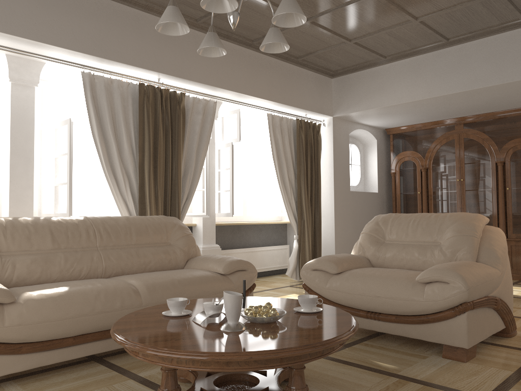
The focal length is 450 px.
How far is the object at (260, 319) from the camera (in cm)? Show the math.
Endpoints: (241, 316), (286, 313)
Physical size ≈ 21.1 cm
Apparent size = √((286 − 241)² + (316 − 313)²) = 45 px
Depth = focal length × physical size ÷ apparent size = 450 × 21.1 ÷ 45 = 211.0 cm
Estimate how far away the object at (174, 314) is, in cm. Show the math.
Endpoints: (161, 313), (191, 313)
Physical size ≈ 15.2 cm
Apparent size = 191 − 161 = 30 px
Depth = focal length × physical size ÷ apparent size = 450 × 15.2 ÷ 30 = 228.0 cm
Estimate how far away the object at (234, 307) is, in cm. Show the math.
Endpoints: (233, 291), (232, 332)
Physical size ≈ 18.0 cm
Apparent size = √((233 − 232)² + (332 − 291)²) = 41 px
Depth = focal length × physical size ÷ apparent size = 450 × 18.0 ÷ 41 = 197.6 cm
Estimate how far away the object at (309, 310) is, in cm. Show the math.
Endpoints: (293, 309), (322, 309)
Physical size ≈ 15.0 cm
Apparent size = 322 − 293 = 29 px
Depth = focal length × physical size ÷ apparent size = 450 × 15.0 ÷ 29 = 232.8 cm
